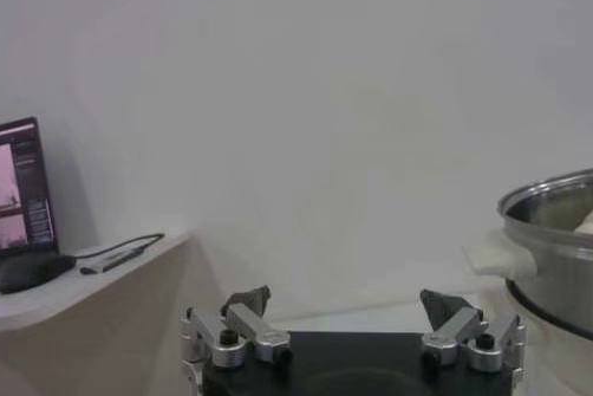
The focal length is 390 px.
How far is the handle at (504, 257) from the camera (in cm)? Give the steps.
Real size ≈ 4.3 cm
Edges: (476, 273), (522, 247)
Size in pixels = sqrt((522 - 476)^2 + (273 - 247)^2) = 53 px
Depth = focal length * real size / size in pixels = 390 * 4.3 / 53 = 31.6 cm
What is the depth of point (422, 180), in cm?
67.1
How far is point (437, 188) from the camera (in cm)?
66.9
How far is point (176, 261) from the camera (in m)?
0.756
